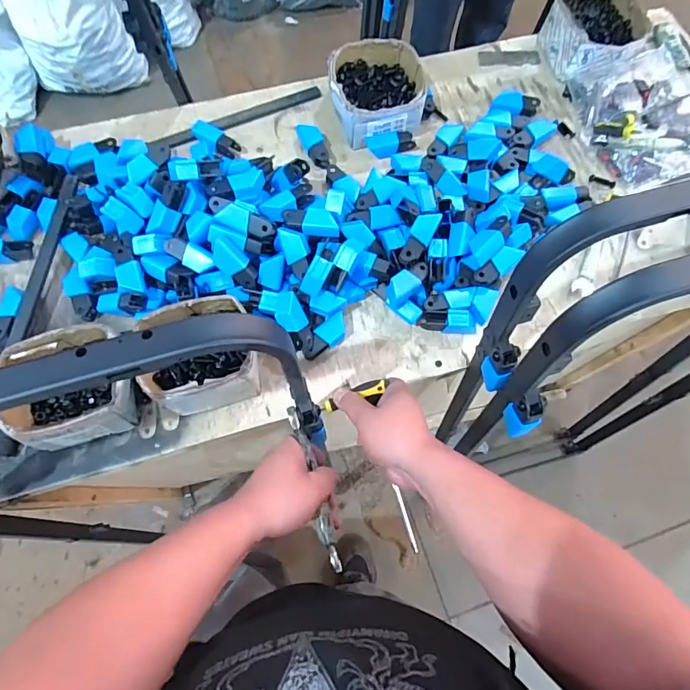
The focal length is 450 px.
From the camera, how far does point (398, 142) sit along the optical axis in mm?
810

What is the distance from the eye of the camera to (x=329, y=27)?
7.423 ft

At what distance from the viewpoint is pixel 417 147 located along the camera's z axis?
0.83 meters

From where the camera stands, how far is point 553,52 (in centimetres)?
93.0

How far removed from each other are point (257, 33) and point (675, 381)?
2.31m

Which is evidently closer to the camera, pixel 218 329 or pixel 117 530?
pixel 218 329

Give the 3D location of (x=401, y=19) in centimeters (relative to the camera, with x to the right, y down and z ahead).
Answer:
(10.4, -59.4, 82.7)

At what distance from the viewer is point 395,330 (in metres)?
0.71

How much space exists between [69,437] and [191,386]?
0.18 meters

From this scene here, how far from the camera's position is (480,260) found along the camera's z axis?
68.0 centimetres

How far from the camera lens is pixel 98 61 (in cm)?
181.5

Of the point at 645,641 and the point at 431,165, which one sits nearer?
the point at 645,641

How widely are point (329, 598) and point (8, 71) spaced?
7.603ft

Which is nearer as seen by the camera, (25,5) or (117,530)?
(117,530)

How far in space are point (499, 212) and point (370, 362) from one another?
31.5 cm

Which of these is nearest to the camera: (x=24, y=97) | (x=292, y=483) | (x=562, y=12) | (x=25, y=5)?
(x=292, y=483)

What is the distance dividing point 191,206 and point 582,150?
724mm

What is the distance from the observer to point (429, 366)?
689 mm

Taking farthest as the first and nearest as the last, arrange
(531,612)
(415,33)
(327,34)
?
(327,34) > (415,33) > (531,612)

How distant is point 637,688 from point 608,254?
0.67 meters

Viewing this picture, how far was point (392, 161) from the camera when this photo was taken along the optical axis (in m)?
0.81

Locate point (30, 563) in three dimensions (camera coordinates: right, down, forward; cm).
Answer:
(-91.8, 63.7, 132.0)

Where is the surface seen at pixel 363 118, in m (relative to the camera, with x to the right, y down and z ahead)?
(0.031, -0.384, 0.768)
